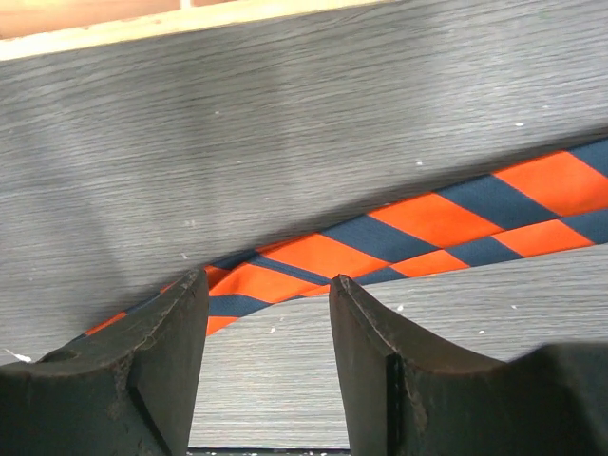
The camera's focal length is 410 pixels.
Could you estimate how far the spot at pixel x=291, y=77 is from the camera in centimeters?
Around 18 centimeters.

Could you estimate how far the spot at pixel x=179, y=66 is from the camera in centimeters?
Around 19 centimeters.

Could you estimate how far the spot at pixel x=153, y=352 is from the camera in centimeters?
Around 8 centimeters.

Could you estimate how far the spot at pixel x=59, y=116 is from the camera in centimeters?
Around 20 centimeters.

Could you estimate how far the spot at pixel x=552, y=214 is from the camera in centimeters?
Around 20 centimeters.

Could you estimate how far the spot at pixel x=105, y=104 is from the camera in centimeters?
Around 20 centimeters.

